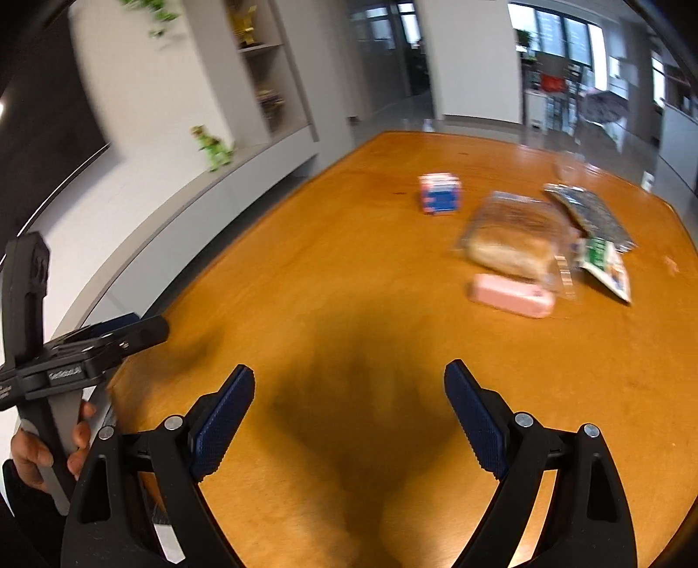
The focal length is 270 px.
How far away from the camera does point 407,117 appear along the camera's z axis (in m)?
2.182

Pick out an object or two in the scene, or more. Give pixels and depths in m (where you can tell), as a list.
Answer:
- dark foil wrapper [589, 212]
- pink flat pack [511, 296]: 0.180 m

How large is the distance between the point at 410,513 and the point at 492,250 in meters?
0.208

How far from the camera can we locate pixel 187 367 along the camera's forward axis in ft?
0.735

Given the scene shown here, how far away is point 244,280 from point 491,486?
0.989ft

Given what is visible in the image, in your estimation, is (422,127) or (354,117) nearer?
(422,127)

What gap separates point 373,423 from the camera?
16.3cm

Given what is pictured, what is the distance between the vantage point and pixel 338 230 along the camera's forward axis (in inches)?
12.33

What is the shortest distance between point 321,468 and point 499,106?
2.641 m

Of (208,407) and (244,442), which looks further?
(244,442)

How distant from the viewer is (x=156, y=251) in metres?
0.777

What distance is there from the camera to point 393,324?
0.211m

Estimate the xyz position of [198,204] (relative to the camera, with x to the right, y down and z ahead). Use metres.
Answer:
(-0.577, -0.347, 0.876)

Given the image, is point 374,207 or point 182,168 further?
point 182,168

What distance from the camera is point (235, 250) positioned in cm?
33.9

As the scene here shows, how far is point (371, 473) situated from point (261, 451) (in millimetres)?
80

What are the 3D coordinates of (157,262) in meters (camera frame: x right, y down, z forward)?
(-0.691, -0.118, 0.788)

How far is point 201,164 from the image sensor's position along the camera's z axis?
1.063m
